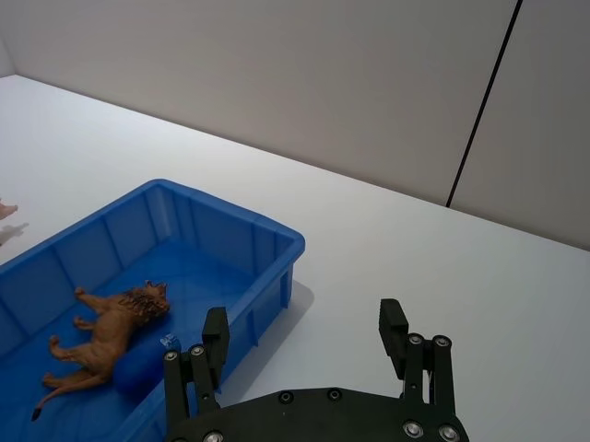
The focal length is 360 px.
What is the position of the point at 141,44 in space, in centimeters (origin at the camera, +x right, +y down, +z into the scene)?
(-24.3, -28.4, 57.7)

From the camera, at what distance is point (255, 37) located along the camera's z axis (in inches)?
19.05

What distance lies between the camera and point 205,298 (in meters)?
0.33

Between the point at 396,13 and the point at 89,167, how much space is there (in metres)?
0.45

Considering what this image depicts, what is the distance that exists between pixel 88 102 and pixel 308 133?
452mm

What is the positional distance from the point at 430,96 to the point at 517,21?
0.10 metres

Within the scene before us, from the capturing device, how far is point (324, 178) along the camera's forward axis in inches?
19.87

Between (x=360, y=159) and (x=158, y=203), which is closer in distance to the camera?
(x=158, y=203)

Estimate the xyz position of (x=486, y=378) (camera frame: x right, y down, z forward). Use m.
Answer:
(0.152, 0.123, 0.283)

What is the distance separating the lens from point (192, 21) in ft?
1.70

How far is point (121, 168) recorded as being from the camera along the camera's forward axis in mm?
514

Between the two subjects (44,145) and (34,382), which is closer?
(34,382)

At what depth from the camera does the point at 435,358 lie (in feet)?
0.47

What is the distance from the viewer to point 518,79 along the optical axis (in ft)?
1.17

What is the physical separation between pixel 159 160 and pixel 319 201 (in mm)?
249

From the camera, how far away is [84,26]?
2.031 feet

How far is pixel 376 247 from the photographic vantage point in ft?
1.31

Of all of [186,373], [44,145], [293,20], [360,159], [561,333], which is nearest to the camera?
[186,373]

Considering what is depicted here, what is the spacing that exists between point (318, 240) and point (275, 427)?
1.011 feet

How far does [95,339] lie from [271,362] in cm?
13.4

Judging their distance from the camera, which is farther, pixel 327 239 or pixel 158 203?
pixel 327 239

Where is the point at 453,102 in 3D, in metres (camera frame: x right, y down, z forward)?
(0.176, -0.131, 0.398)

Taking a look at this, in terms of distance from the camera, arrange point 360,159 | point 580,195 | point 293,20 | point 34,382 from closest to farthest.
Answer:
point 34,382 < point 580,195 < point 293,20 < point 360,159
